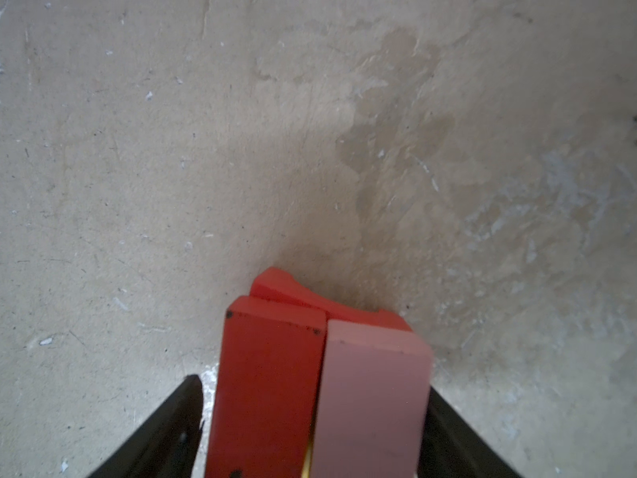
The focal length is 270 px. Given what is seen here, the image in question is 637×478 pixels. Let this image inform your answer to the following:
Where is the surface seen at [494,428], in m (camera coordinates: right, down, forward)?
(0.075, 0.077, 0.122)

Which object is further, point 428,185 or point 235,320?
point 428,185

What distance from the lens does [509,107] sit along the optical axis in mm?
116

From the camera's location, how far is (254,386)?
0.249 ft

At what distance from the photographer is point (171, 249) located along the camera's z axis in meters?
0.121

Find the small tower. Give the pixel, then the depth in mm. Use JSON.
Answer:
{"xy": [275, 418], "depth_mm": 76}

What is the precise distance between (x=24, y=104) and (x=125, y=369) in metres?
0.129

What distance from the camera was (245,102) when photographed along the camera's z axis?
11.8 centimetres

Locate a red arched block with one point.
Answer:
(284, 288)

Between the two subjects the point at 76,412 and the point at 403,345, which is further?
the point at 76,412

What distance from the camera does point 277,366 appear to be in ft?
0.248

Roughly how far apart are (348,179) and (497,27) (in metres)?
0.083

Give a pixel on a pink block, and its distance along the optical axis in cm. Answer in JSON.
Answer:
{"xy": [370, 396], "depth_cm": 7.6}

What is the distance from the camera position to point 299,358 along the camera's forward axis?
7.6cm

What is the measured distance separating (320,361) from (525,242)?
0.100 meters

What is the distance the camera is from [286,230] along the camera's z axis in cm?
12.0

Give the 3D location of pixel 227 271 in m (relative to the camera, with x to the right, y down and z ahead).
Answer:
(-0.042, 0.014, 0.121)

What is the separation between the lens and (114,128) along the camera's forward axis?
11.9 cm

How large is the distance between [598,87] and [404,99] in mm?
76
